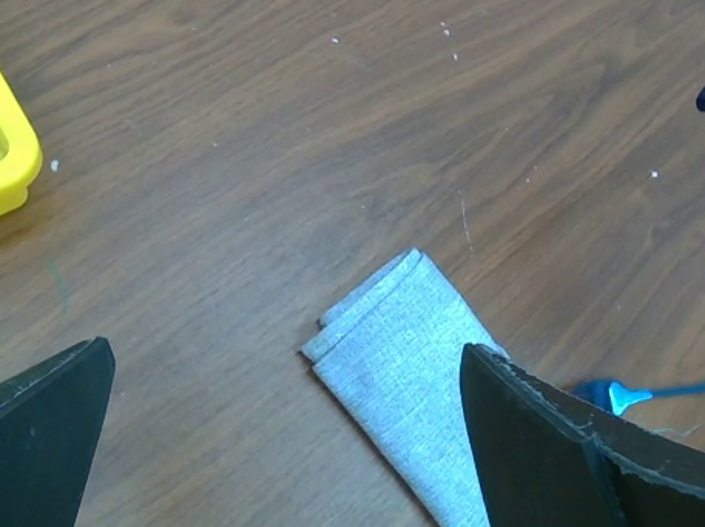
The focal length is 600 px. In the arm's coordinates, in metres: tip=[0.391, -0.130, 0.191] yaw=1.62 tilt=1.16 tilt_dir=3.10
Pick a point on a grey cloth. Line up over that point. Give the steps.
Grey cloth: pixel (387, 345)
Going straight down, the gripper lands at: (229, 407)
Offset right in the image ≈ 0.079 m
Offset up in the image ≈ 0.030 m
Image right, in the arm's axes = (cos(yaw), sin(yaw)) = (cos(1.62), sin(1.62)) = (-0.049, 0.999)
Image up, in the arm's axes = (-sin(yaw), cos(yaw)) = (-0.999, -0.049)
Move = offset right · image right + offset up · image up = 0.079 · (-0.049, 0.999) + 0.030 · (-0.999, -0.049) = (-0.034, 0.077) m
New position = tip + move = (0.391, -0.130) + (-0.034, 0.077) = (0.357, -0.053) m
Distance to move = √((-0.034)² + 0.077²) = 0.084 m
Lined up to begin with (within 0.02 m)? 0.084 ≥ 0.02, so no
